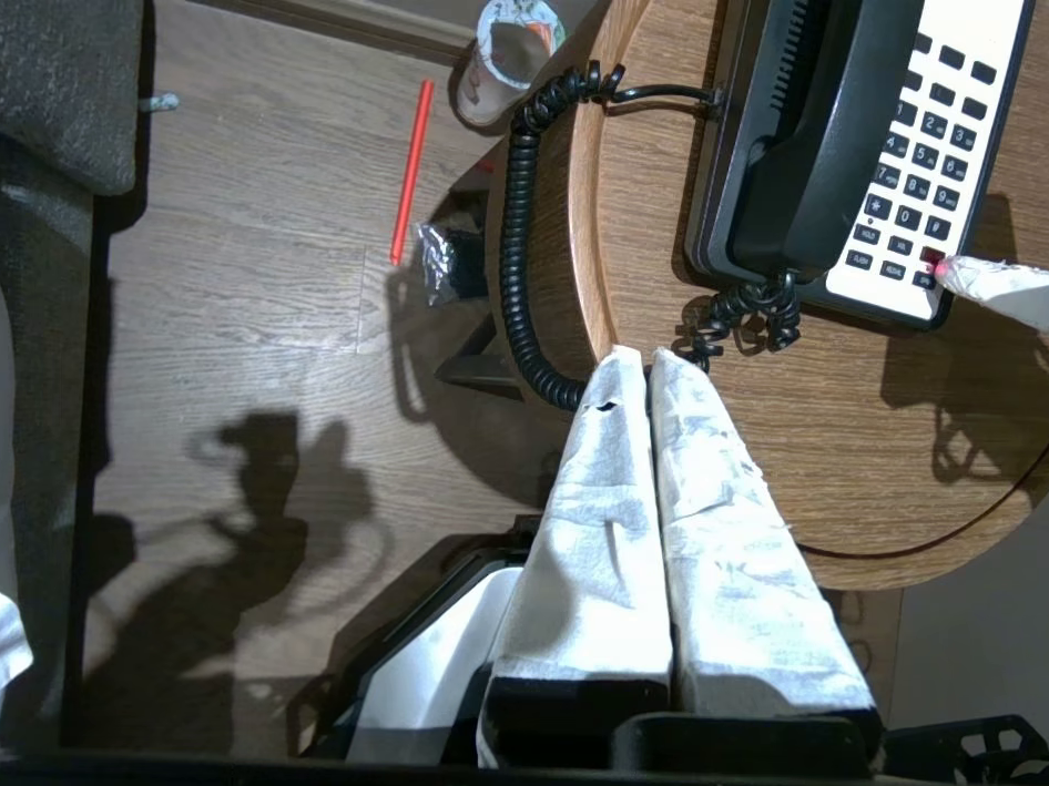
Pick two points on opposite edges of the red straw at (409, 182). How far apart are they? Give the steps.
True size ≈ 23.9 cm
Endpoints: (394, 265), (428, 80)
Size in the image = √((428 - 394)² + (265 - 80)²) = 188 px
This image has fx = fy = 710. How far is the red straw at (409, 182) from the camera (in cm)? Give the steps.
Distance from the camera = focal length × true size / size in the image = 710 × 23.9 / 188 = 90.3 cm
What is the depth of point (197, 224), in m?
0.797
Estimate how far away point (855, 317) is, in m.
0.396
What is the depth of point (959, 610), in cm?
108.7
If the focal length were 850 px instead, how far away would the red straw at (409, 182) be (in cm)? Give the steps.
Distance from the camera = focal length × true size / size in the image = 850 × 23.9 / 188 = 108.1 cm
